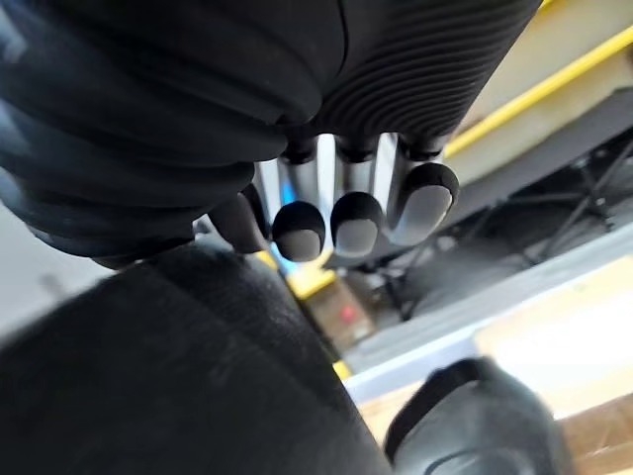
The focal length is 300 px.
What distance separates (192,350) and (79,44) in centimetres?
4.7

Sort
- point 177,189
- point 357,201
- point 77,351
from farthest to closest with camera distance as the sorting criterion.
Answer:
1. point 357,201
2. point 177,189
3. point 77,351

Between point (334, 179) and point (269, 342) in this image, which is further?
point (334, 179)

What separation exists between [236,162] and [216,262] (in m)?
0.03

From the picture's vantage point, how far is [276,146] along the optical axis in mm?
69

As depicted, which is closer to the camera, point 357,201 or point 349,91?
point 349,91

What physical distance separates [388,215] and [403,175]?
0.058ft

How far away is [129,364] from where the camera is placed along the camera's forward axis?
0.04 meters

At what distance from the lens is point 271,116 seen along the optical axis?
61mm

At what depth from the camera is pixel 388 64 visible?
6.3 centimetres

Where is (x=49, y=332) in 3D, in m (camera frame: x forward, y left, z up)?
(0.043, 0.037, -0.012)

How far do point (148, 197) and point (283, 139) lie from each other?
0.03 meters

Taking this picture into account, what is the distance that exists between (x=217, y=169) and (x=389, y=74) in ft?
0.14

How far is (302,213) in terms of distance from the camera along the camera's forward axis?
112mm

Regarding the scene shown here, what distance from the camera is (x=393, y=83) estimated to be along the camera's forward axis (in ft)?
0.22

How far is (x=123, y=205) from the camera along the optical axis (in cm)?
6.1

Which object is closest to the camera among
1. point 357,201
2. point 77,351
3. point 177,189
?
point 77,351

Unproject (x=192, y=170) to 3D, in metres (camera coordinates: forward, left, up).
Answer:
(0.062, 0.024, 0.016)

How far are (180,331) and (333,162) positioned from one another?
8.9cm

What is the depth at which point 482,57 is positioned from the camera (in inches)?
2.46

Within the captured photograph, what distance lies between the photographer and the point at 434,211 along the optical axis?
10.7 cm

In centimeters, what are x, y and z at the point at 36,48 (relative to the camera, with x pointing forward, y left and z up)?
(3.6, 3.4, 2.5)

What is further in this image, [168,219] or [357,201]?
[357,201]
